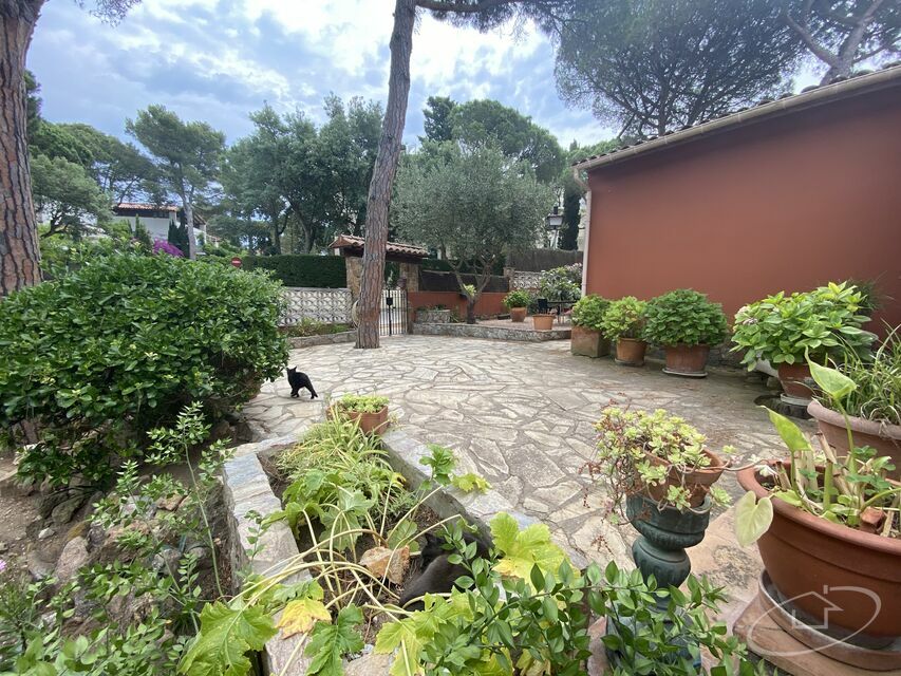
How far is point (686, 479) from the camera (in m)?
0.856
